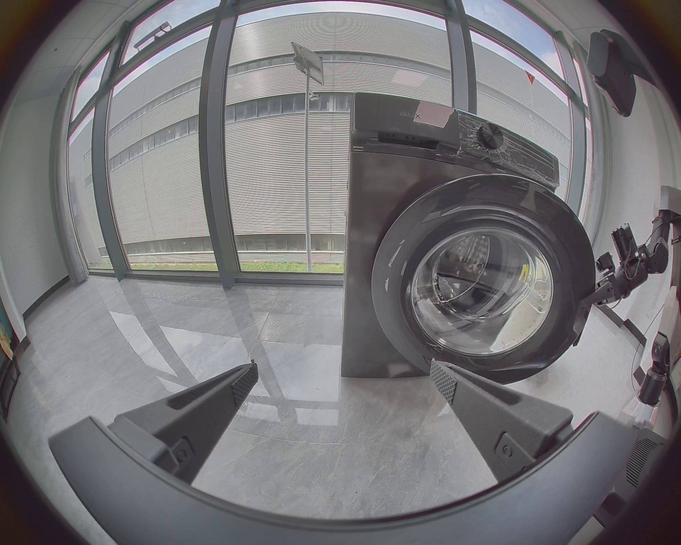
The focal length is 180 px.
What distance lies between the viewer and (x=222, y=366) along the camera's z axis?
0.64 metres

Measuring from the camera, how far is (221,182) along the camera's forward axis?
957mm

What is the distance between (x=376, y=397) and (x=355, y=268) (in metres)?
0.48

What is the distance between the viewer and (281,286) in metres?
1.22

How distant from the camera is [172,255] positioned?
3.937ft

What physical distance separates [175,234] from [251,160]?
0.85 m

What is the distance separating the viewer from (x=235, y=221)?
1122mm

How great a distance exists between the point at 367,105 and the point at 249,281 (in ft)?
4.11

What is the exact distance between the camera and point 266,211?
1.10 metres

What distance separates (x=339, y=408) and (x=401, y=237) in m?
0.57

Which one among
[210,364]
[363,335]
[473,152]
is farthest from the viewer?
[210,364]

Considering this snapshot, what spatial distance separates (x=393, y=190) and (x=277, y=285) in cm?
107.6

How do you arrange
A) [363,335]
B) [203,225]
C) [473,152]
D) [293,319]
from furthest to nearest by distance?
[203,225], [293,319], [363,335], [473,152]

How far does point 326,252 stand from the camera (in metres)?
1.23

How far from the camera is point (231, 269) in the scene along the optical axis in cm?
117.2

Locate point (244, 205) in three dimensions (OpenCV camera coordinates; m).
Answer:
(-0.619, -0.433, 1.074)

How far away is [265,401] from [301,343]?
29.6cm

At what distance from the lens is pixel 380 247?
1.197 feet

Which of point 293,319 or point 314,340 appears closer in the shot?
point 314,340

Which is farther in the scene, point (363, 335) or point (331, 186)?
point (331, 186)

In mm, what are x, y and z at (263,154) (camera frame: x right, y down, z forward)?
(-454, -700, 933)

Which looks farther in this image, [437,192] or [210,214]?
[210,214]

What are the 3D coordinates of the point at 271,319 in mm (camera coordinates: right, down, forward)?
(-361, 252, 927)
